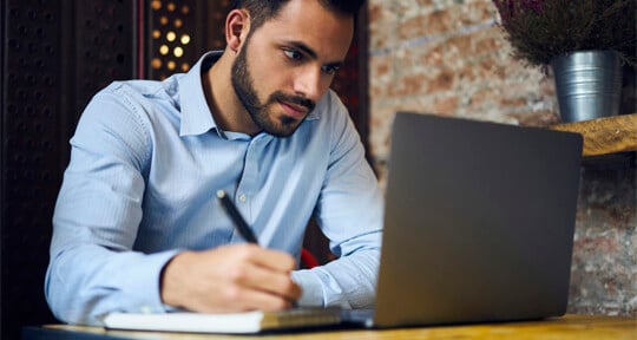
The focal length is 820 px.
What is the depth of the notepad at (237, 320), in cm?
95.1
